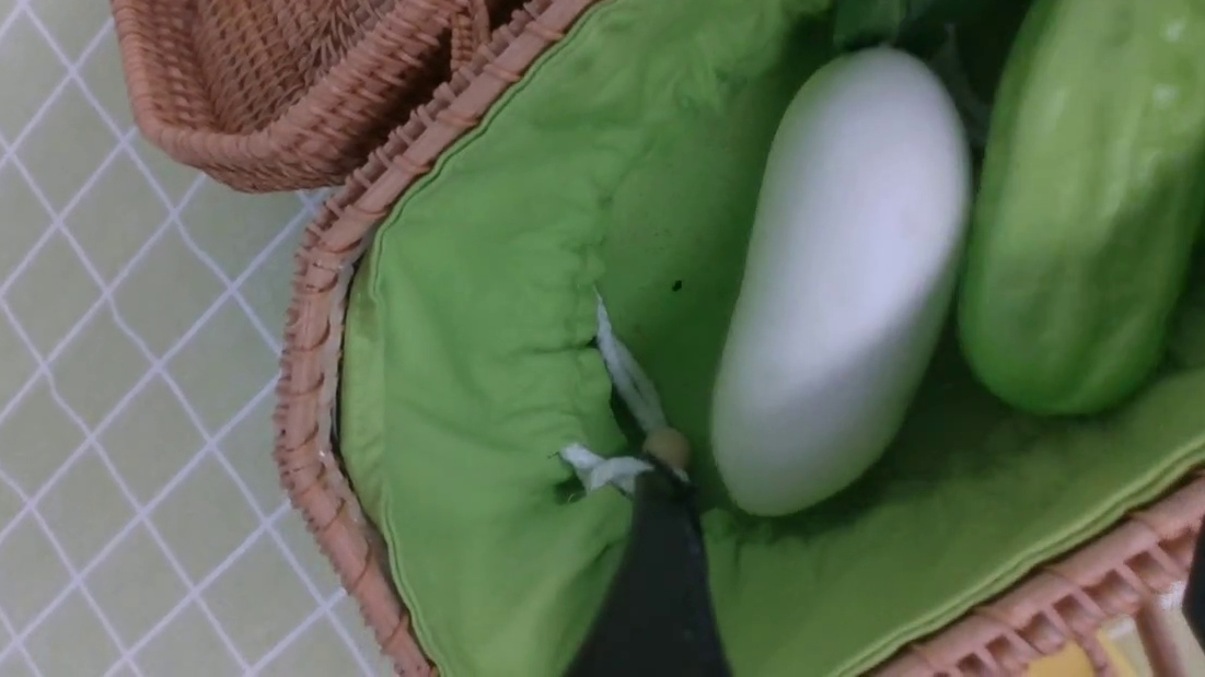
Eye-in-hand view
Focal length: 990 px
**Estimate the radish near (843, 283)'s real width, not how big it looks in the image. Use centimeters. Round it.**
5 centimeters

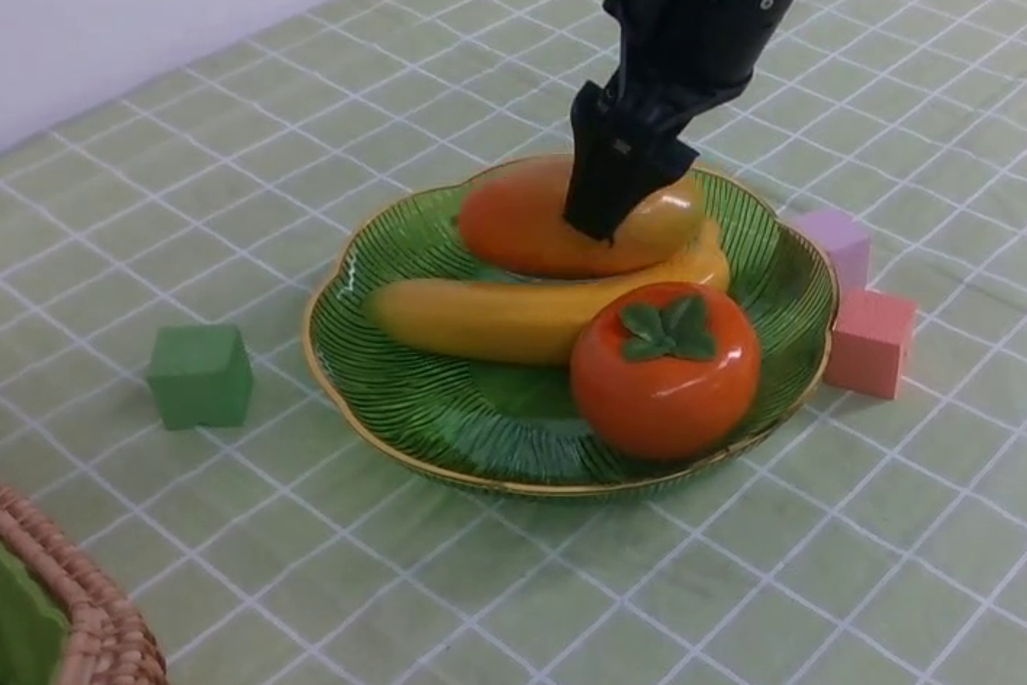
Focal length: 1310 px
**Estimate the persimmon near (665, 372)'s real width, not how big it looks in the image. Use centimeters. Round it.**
9 centimeters

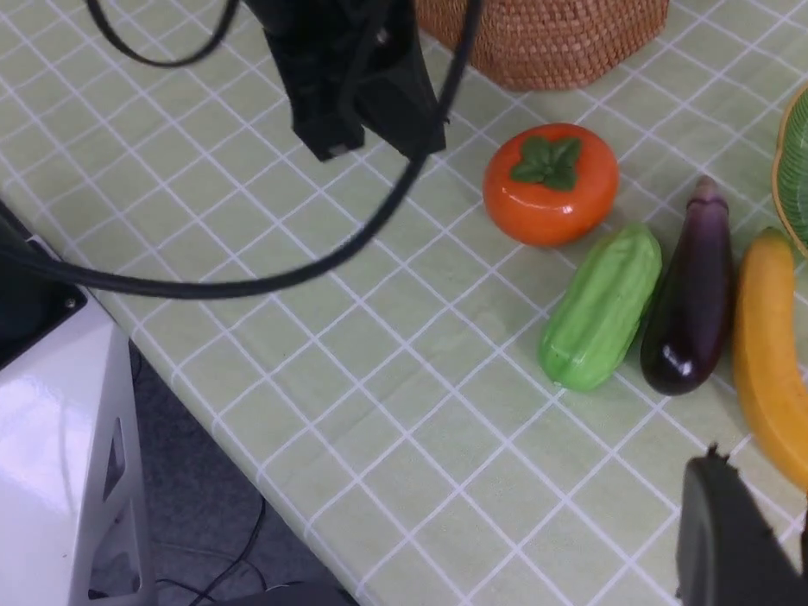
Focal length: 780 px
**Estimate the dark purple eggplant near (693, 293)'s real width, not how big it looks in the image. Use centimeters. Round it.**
4 centimeters

